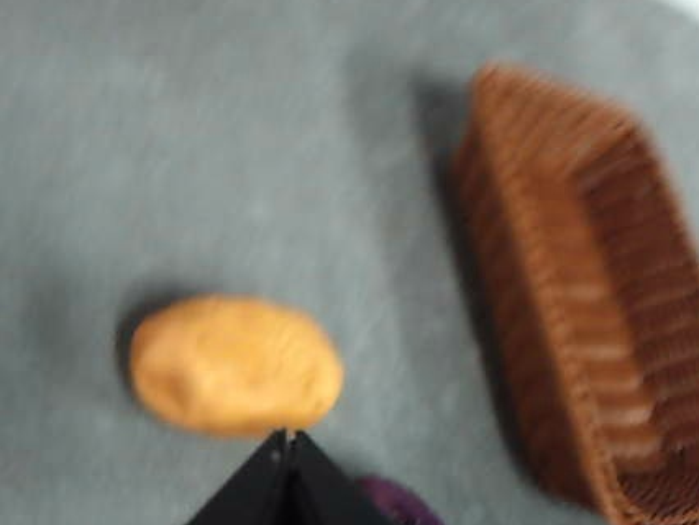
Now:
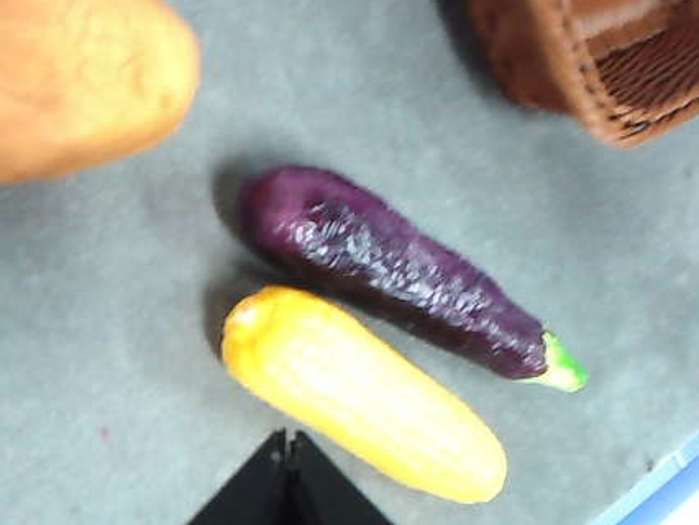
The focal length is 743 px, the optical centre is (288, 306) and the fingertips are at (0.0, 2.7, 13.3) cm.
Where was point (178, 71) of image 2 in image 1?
[331, 387]
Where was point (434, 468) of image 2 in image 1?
out of view
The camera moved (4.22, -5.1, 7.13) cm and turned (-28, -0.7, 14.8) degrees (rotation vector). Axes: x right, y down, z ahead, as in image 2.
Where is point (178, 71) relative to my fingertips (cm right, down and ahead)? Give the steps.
Match in image 1: (331, 387)
Lens distortion: small
Without the rotation = (331, 387) rotated by (28, 0.7, -14.8) degrees = (314, -3)
Disparity in x = 314 - 178 = 136 px
Pixels from centre = 314 - 288 = 26 px
Depth = (focal length * move right - pixels from centre * move ahead) / disparity = (743 * 4.22 - 26 * 7.13) / 136 = (3135.46 - 185.38) / 136 = 2950.08 / 136 = 21.7 cm
Right of the camera = (x - centre x) * depth / focal length = (178 - 288) * 21.7 / 743 = -3.2 cm
Down from the camera = (y - centre y) * depth / focal length = (71 - 306) * 21.7 / 743 = -6.9 cm
From the fingertips = (right, down, depth) - fingertips = (-3.2, -6.9, 21.7) - (0.0, 2.7, 13.3) = (-3.2, -9.6, 8.4) cm
Between the fingers? no
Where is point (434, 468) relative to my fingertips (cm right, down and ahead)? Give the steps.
Match in image 1: out of view, so can't triangulate
Estimated depth: about 27.0 cm
Right of the camera = (x - centre x) * depth / focal length = (434 - 288) * 27.0 / 743 = 5.3 cm
Down from the camera = (y - centre y) * depth / focal length = (468 - 306) * 27.0 / 743 = 5.9 cm
From the fingertips = (right, down, depth) - fingertips = (5.3, 5.9, 27.0) - (0.0, 2.7, 13.3) = (5.3, 3.2, 13.7) cm
Between the fingers? no
